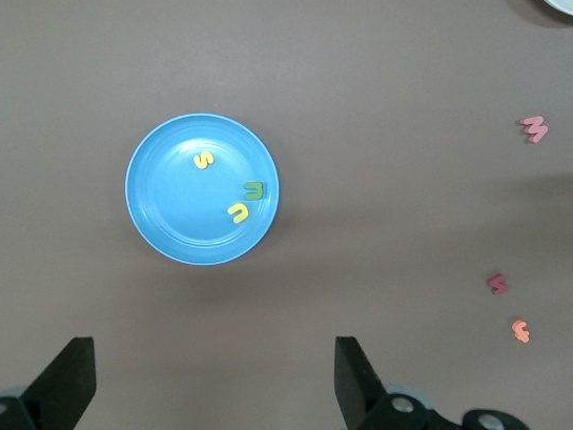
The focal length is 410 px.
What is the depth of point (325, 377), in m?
0.585
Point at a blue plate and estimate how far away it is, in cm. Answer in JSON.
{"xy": [202, 177], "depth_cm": 53.9}
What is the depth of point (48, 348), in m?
0.580
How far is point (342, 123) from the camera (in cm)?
53.7
